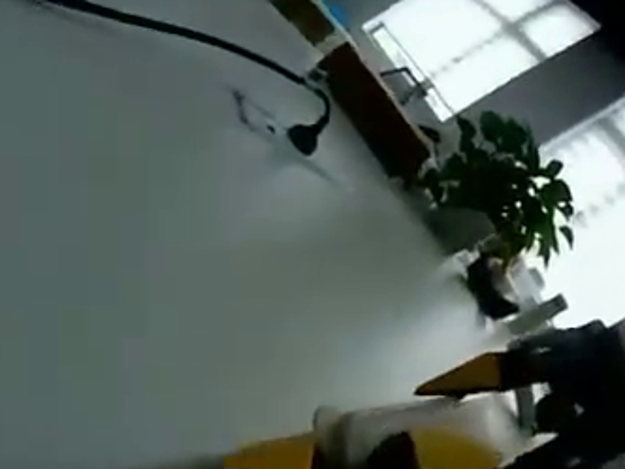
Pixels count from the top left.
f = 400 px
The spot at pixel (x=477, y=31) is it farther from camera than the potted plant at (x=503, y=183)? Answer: Yep.
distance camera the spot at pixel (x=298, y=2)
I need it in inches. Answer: 121.7 in.
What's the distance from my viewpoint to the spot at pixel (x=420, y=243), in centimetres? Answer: 68.9 cm.
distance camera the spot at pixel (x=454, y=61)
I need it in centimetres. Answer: 325.0 cm.
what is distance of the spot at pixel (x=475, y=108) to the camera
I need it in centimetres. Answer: 288.9 cm.
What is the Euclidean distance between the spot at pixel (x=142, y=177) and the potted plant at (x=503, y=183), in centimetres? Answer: 83.6 cm.
